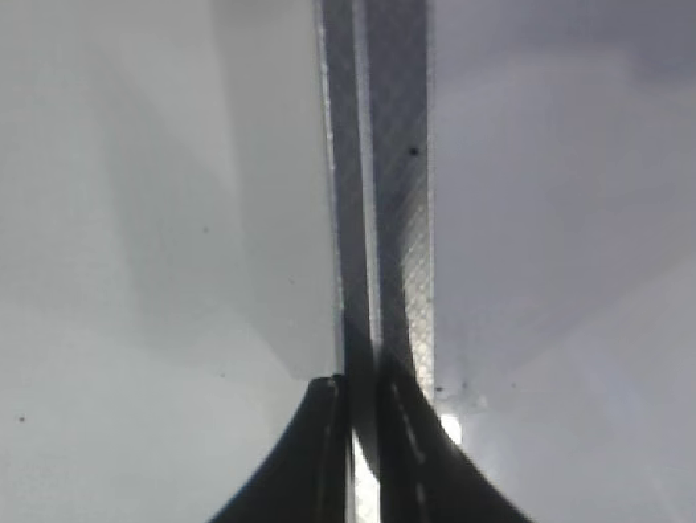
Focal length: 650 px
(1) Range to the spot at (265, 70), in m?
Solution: About 0.112 m.
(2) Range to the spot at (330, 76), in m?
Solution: About 0.110 m.
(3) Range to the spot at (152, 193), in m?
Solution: About 0.119 m.
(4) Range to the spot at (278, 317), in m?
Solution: About 0.130 m.
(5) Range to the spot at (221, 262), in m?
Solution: About 0.125 m.
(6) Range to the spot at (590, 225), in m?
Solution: About 0.126 m.
